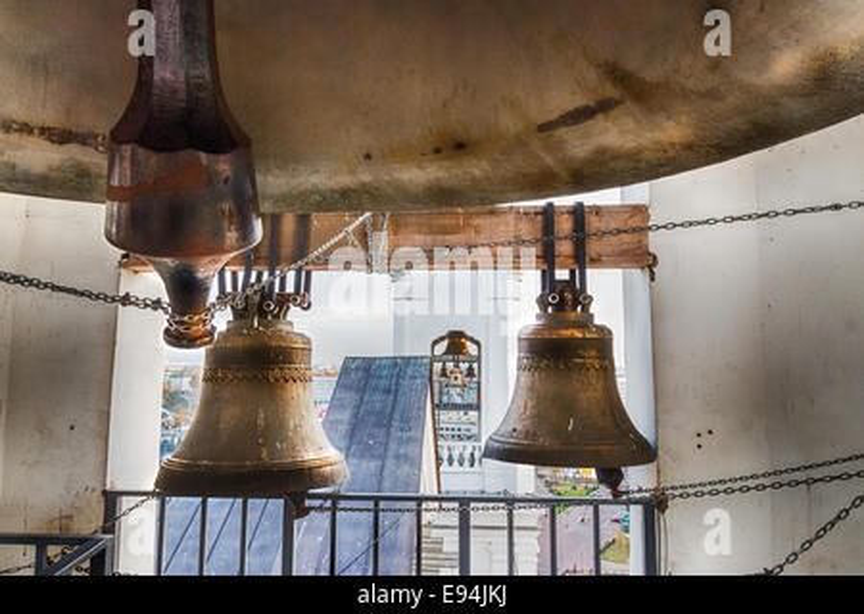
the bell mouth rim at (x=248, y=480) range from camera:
2.85 m
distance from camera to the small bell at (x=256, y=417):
3.12 m
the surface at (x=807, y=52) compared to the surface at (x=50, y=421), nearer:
the surface at (x=807, y=52)
